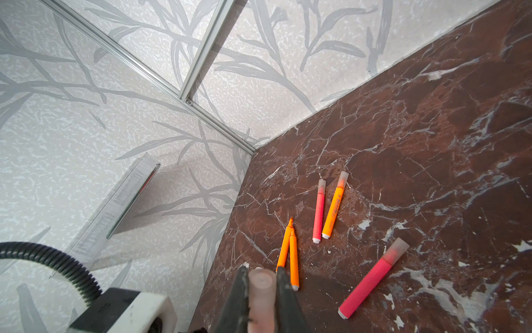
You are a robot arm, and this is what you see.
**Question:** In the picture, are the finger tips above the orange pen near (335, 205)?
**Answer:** no

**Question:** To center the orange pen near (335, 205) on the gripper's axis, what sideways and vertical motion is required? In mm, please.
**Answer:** 154 millimetres right and 139 millimetres down

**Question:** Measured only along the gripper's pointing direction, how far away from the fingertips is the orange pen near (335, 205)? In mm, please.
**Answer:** approximately 235 millimetres

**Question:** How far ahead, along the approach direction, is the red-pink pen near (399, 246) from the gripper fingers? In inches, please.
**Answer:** approximately 4.6 inches

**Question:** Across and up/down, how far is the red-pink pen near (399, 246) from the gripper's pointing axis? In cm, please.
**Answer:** 19.3 centimetres right and 11.5 centimetres down

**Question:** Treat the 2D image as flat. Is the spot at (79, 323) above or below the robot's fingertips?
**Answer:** below

